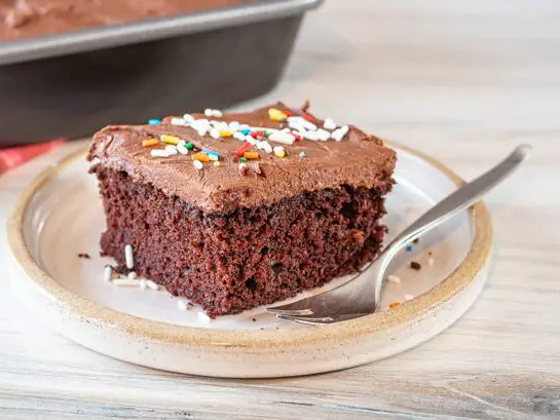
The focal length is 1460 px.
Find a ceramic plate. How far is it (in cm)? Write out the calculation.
Location: (251, 334)
Edge pixels: (16, 280), (481, 289)
Size in the image = sqrt((481 - 16)^2 + (289 - 280)^2) = 465 px
True size: about 15.2 cm
Distance from the camera = focal length * true size / size in the image = 1460 * 15.2 / 465 = 47.7 cm
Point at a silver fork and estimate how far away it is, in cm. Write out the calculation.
Location: (374, 272)
Edge pixels: (306, 323), (530, 147)
Size in the image = sqrt((530 - 306)^2 + (323 - 147)^2) = 285 px
True size: about 9.5 cm
Distance from the camera = focal length * true size / size in the image = 1460 * 9.5 / 285 = 48.7 cm
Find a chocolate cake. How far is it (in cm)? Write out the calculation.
Location: (243, 202)
Edge pixels: (103, 202), (382, 204)
Size in the image = sqrt((382 - 103)^2 + (204 - 202)^2) = 279 px
True size: about 9.3 cm
Distance from the camera = focal length * true size / size in the image = 1460 * 9.3 / 279 = 48.7 cm
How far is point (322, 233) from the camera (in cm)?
49.3
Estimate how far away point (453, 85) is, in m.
0.68
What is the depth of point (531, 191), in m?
0.57
